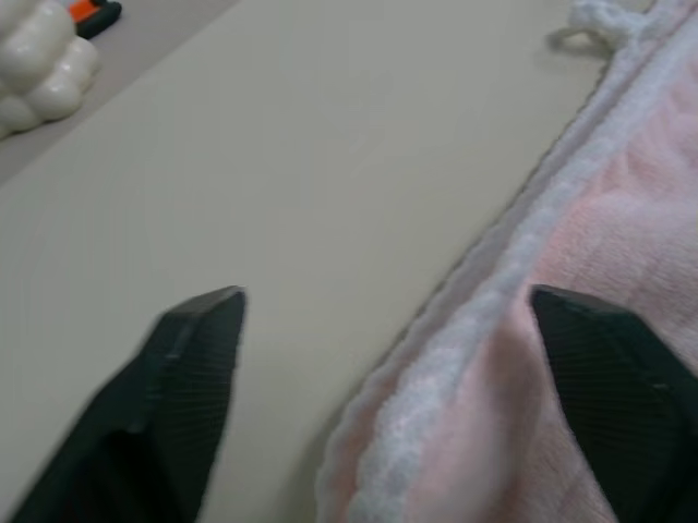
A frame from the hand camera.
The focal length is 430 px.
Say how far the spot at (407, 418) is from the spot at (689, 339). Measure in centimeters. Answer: That's roughly 7.0 centimeters.
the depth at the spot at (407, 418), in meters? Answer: The depth is 0.084 meters.
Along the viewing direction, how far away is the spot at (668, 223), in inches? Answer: I'd say 4.5 inches.
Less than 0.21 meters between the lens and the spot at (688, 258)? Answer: Yes.
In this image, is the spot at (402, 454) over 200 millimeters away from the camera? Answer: No.
